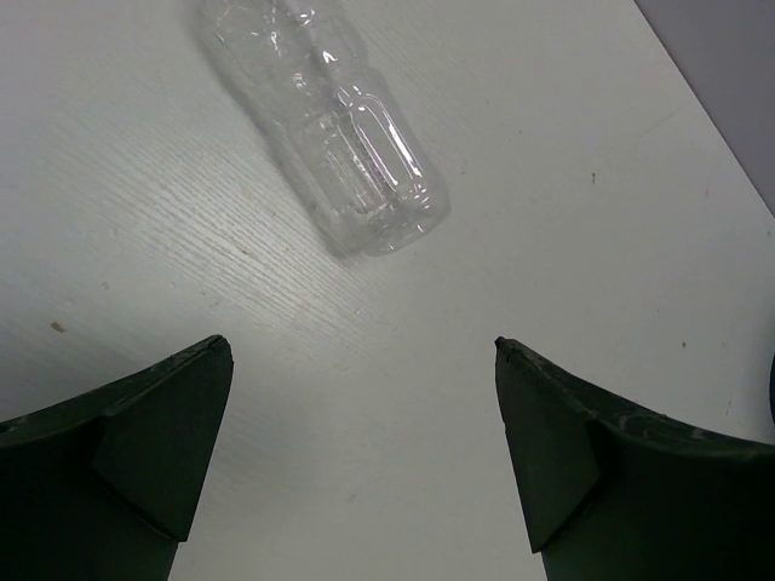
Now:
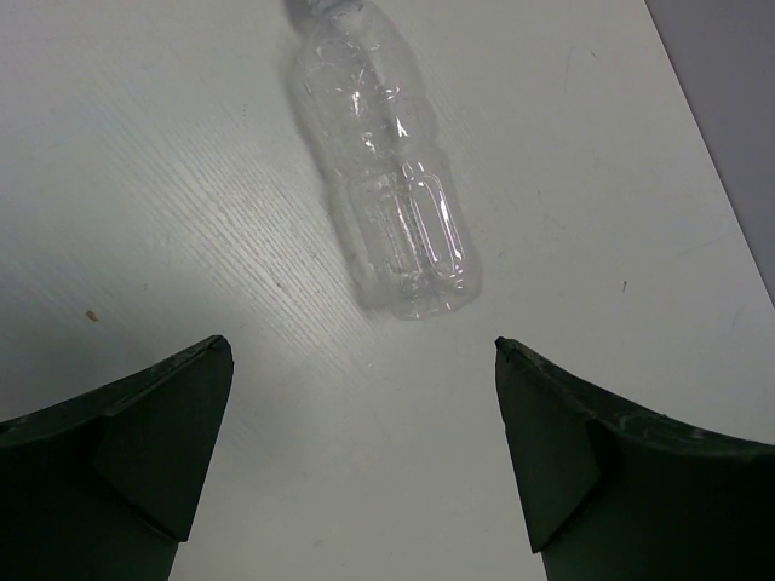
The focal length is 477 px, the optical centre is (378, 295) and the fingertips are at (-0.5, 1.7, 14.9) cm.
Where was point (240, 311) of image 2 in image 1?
[211, 288]
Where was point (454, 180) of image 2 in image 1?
[397, 101]
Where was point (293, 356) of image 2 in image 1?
[278, 321]
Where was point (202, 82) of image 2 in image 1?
[106, 56]
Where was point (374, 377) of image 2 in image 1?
[366, 323]
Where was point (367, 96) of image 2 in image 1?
[284, 31]
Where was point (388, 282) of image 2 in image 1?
[355, 224]
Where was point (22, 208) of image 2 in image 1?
out of view
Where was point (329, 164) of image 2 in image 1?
[266, 116]
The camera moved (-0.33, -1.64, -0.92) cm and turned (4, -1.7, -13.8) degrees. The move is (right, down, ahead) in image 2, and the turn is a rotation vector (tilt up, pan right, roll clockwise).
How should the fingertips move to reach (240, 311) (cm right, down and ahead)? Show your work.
In image 1: (211, 288)
Lens distortion: small
With the camera's turn undone = (211, 288) rotated by (-4, 1.7, 13.8) degrees = (229, 283)
Parallax in y = 283 - 311 = -28 px
Pixels from centre = 283 - 295 = -12 px
Depth = (focal length × move down - pixels from centre × move ahead) / parallax = (477 × (-1.64) - (-12) × (-0.92)) / (-28) = (-782.28 - 11.04) / (-28) = -793.32 / (-28) = 28.3 cm
Right of the camera = (x - centre x) × depth / focal length = (240 - 378) × 28.3 / 477 = -8.2 cm
Down from the camera = (y - centre y) × depth / focal length = (311 - 295) × 28.3 / 477 = 0.9 cm
Offset = (right, down, depth) - fingertips = (-8.2, 0.9, 28.3) - (-0.5, 1.7, 14.9) = (-7.7, -0.8, 13.4) cm
Between the fingers? no
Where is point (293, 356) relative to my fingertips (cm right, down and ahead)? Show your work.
In image 1: (278, 321)
Lens distortion: small
With the camera's turn undone = (278, 321) rotated by (-4, 1.7, 13.8) degrees = (285, 331)
Parallax in y = 331 - 356 = -25 px
Pixels from centre = 331 - 295 = 36 px
Depth = (focal length × move down - pixels from centre × move ahead) / parallax = (477 × (-1.64) - 36 × (-0.92)) / (-25) = (-782.28 - (-33.12)) / (-25) = -749.16 / (-25) = 30.0 cm
Right of the camera = (x - centre x) × depth / focal length = (293 - 378) × 30.0 / 477 = -5.3 cm
Down from the camera = (y - centre y) × depth / focal length = (356 - 295) × 30.0 / 477 = 3.8 cm
Offset = (right, down, depth) - fingertips = (-5.3, 3.8, 30.0) - (-0.5, 1.7, 14.9) = (-4.8, 2.1, 15.1) cm
Between the fingers? no
